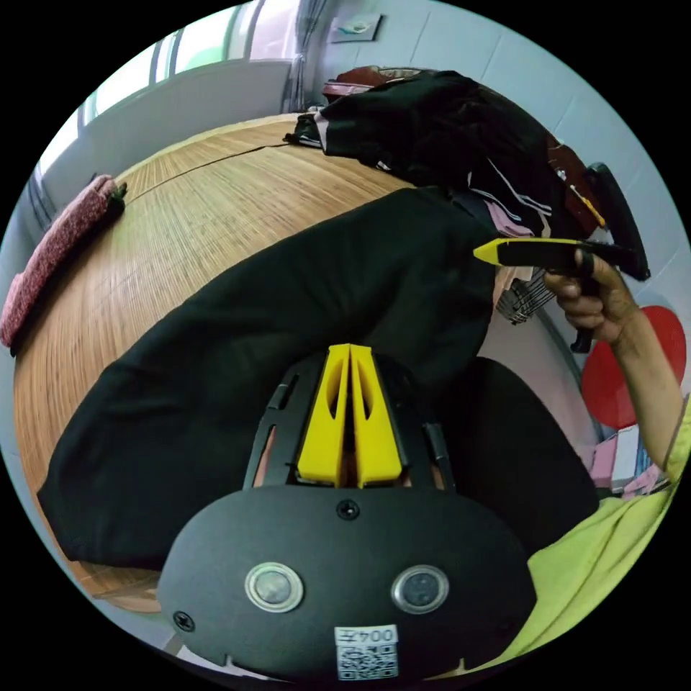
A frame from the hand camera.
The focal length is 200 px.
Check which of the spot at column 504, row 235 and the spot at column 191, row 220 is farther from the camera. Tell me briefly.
The more distant is the spot at column 504, row 235.
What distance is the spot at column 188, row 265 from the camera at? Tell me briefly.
Estimated at 22.5 cm.
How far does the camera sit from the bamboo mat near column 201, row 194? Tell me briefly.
That's 29.9 cm.
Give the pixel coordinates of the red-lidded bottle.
I'd need a view that shows the red-lidded bottle, and this one doesn't.
